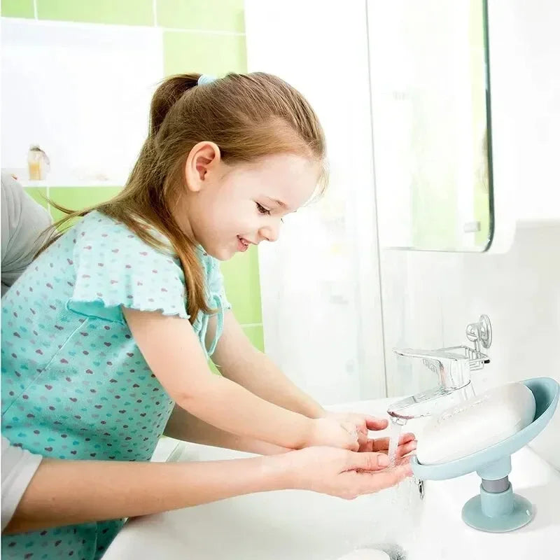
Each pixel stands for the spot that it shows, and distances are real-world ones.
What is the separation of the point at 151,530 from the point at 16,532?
0.14 m

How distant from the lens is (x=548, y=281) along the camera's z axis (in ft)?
1.92

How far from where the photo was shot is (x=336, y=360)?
1.21 m

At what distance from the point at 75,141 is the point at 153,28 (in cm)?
30

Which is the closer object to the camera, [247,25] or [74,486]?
[74,486]

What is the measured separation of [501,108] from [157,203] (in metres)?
0.43

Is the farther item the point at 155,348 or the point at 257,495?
the point at 257,495

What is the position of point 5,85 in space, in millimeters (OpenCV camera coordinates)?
(-589, -418, 1122)

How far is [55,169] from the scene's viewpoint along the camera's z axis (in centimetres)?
115

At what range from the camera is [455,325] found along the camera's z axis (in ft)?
2.78

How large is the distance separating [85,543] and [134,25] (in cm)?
103

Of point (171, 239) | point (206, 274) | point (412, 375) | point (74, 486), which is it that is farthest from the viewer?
point (412, 375)

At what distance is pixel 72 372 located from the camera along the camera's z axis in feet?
2.01

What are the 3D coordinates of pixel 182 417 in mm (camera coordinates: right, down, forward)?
(-148, 208, 791)

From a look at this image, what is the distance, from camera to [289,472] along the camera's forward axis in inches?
21.7

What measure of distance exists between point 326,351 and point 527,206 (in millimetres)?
787

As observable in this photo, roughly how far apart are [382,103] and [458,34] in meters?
0.41

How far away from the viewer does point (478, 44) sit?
500 mm

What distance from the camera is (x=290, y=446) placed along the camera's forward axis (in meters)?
0.62

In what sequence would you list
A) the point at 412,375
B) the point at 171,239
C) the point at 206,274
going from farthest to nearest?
the point at 412,375 > the point at 206,274 > the point at 171,239

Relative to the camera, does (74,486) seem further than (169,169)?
No

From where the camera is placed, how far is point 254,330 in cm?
122

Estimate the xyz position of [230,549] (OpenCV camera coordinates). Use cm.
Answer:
(-6, 31, 60)
